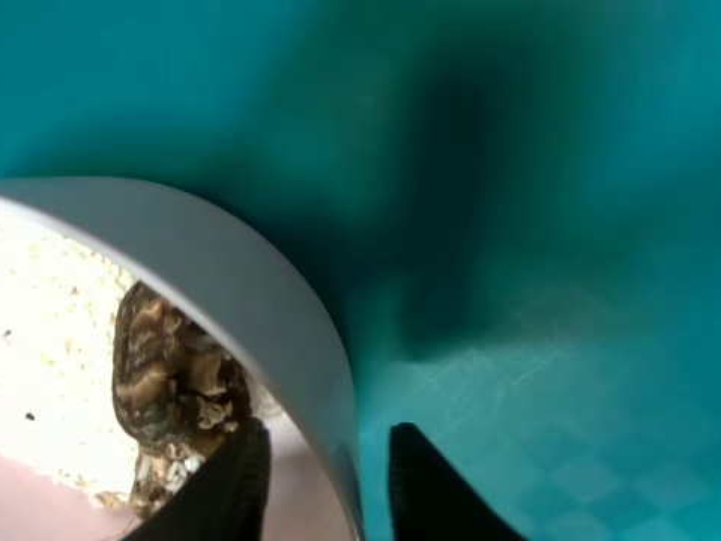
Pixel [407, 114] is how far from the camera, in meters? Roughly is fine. 0.09
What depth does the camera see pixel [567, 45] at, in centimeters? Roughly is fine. 8
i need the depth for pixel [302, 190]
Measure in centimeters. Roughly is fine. 10
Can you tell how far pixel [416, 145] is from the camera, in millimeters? 92
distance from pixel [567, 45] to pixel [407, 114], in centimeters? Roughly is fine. 3
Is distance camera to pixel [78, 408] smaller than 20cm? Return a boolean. true
